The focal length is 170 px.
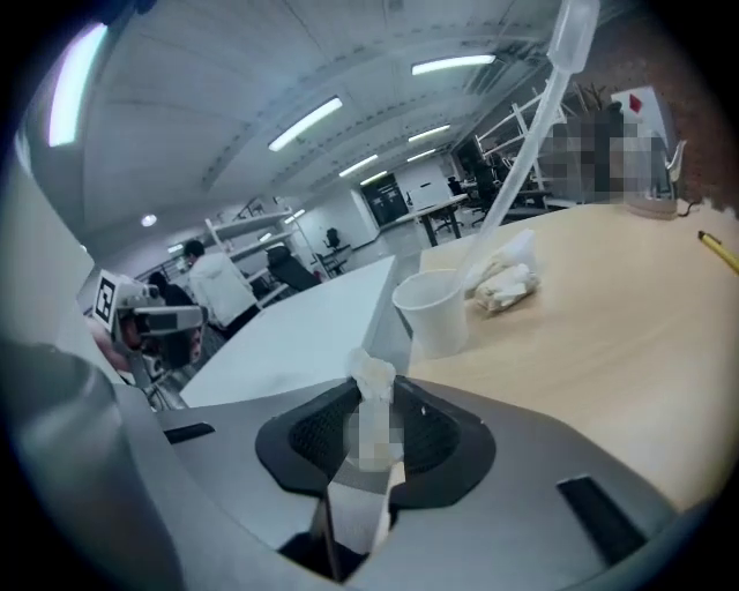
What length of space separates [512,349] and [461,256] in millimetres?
272

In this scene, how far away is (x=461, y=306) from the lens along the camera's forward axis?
155 millimetres

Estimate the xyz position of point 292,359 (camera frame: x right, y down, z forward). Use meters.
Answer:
(-0.159, 0.124, 0.300)

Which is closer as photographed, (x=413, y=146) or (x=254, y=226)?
(x=254, y=226)

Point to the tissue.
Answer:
(374,382)

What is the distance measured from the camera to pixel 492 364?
0.461 feet

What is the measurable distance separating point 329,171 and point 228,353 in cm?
590.6

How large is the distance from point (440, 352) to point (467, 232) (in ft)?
11.198

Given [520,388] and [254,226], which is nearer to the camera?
[520,388]

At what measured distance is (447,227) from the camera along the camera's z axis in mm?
3926

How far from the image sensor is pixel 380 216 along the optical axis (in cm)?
627.6

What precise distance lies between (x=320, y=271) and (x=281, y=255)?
9.407 feet

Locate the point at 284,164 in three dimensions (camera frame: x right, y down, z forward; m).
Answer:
(-2.022, -2.835, 3.050)

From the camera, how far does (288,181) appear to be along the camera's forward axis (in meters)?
3.739

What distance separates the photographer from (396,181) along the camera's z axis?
220.78 inches

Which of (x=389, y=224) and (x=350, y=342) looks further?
(x=389, y=224)

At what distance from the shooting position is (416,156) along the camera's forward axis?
16.534 ft

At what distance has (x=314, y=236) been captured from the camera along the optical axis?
254.27 inches
